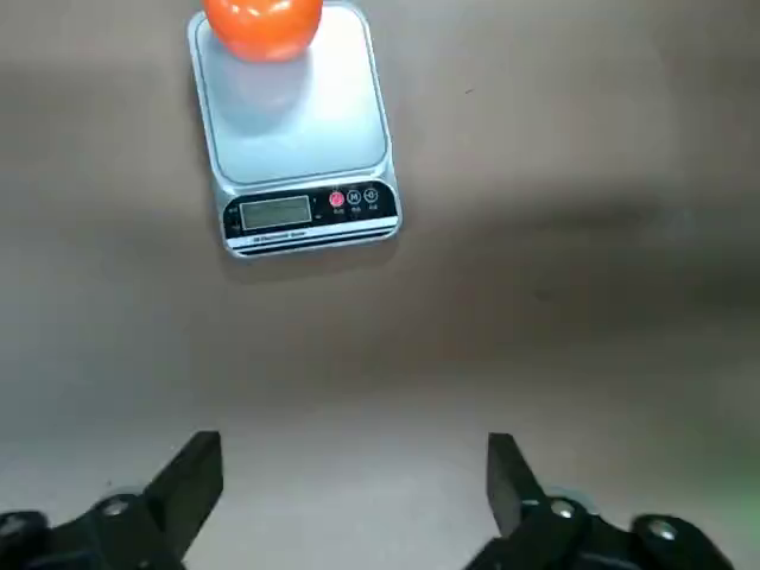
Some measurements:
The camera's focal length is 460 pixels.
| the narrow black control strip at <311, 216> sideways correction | left by 5.3 centimetres |
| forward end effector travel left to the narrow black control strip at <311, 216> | 23.3 centimetres |
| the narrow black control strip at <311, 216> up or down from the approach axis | up |
